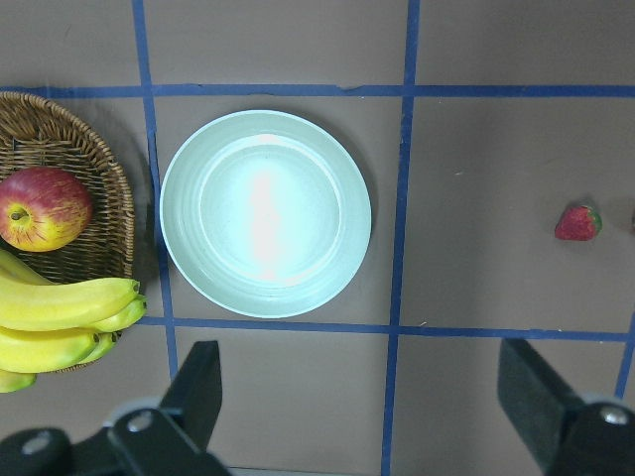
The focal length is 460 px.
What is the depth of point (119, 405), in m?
0.53
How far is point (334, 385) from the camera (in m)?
0.51
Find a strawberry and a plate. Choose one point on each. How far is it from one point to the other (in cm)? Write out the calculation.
Strawberry: pixel (580, 222), depth ≈ 41.2 cm
Plate: pixel (265, 203), depth ≈ 44.4 cm
Gap in the image plane ≈ 28.5 cm
Depth gap = 44.4 - 41.2 = 3.2 cm
Straight-line distance = √(gap in the image plane² + depth gap²) = √(28.5² + 3.2²) = 28.7 cm
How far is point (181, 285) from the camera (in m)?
0.48
